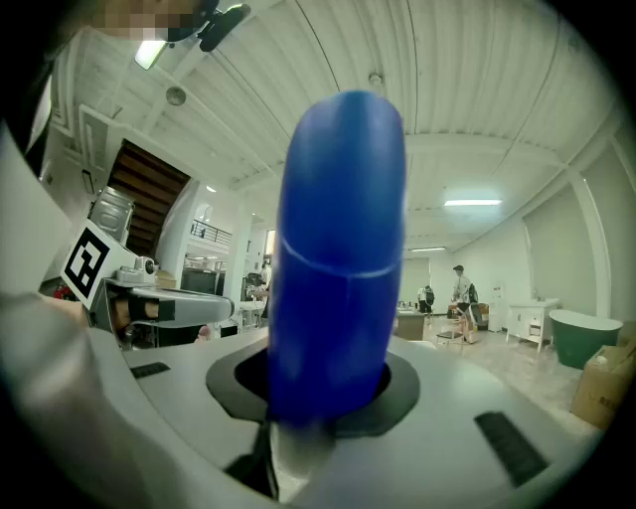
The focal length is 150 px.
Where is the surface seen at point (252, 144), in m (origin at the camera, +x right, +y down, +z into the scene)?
(-0.890, -1.445, 1.668)

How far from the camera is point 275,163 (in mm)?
2067

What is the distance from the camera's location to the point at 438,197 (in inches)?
94.36

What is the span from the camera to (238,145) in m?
1.66

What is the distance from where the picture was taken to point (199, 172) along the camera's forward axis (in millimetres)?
1742

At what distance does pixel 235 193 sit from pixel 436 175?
137.71 inches

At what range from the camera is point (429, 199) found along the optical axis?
8.270 ft

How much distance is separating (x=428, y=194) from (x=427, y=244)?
2.65m

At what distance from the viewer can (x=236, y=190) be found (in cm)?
239.2

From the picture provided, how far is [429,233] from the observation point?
4.13 metres

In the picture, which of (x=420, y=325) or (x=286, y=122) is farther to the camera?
(x=420, y=325)

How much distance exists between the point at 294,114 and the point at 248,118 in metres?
0.53

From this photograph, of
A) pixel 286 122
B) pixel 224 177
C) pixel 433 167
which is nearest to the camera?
pixel 286 122

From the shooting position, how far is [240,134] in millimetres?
1477

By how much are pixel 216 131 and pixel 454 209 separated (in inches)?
178.17

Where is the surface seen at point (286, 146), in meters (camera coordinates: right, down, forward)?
(-0.434, -1.417, 1.750)

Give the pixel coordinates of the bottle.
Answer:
(338,259)

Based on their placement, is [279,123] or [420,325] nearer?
[279,123]
